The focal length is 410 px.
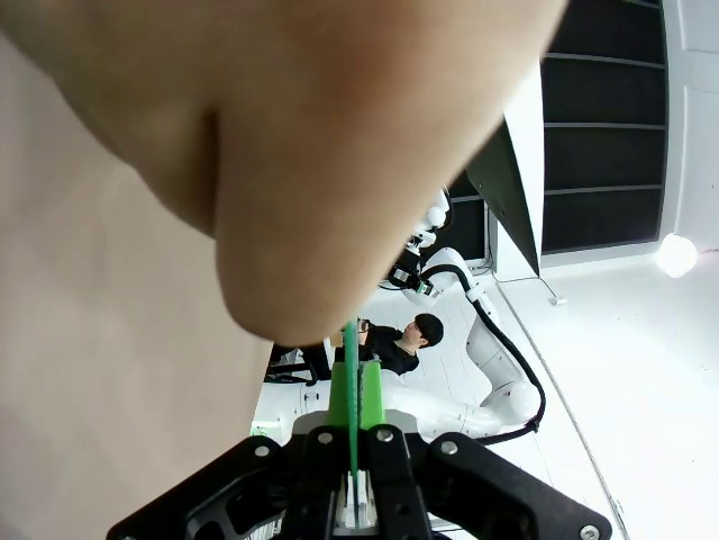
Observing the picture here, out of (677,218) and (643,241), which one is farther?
(643,241)

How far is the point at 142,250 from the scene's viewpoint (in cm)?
36.2

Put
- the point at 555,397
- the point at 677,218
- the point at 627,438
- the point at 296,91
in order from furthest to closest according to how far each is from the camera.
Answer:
1. the point at 677,218
2. the point at 555,397
3. the point at 627,438
4. the point at 296,91

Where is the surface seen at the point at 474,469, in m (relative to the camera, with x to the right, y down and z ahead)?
(0.032, 0.054, 0.102)

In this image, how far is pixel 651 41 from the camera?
143.66 inches

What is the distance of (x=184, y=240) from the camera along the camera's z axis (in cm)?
45.9

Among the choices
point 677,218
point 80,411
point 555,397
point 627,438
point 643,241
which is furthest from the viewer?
point 643,241

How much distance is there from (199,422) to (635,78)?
5820 millimetres

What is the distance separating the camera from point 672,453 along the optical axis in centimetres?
237.1

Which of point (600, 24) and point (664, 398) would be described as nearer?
point (664, 398)

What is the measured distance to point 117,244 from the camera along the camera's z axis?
0.320 m

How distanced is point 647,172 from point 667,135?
648 millimetres

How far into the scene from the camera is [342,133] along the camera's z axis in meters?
0.070

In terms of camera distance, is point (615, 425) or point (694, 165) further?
point (694, 165)

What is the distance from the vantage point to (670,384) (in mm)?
2976

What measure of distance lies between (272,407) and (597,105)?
5.194 metres

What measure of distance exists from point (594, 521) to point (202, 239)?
0.522 metres

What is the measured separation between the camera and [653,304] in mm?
4039

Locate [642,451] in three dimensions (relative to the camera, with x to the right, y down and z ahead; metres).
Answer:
(2.278, 1.413, 2.502)

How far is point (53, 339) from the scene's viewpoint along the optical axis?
0.223 metres

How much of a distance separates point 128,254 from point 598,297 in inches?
202.28

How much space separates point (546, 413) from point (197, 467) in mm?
3474

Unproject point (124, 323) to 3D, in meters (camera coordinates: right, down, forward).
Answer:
(-0.208, 0.042, 0.317)
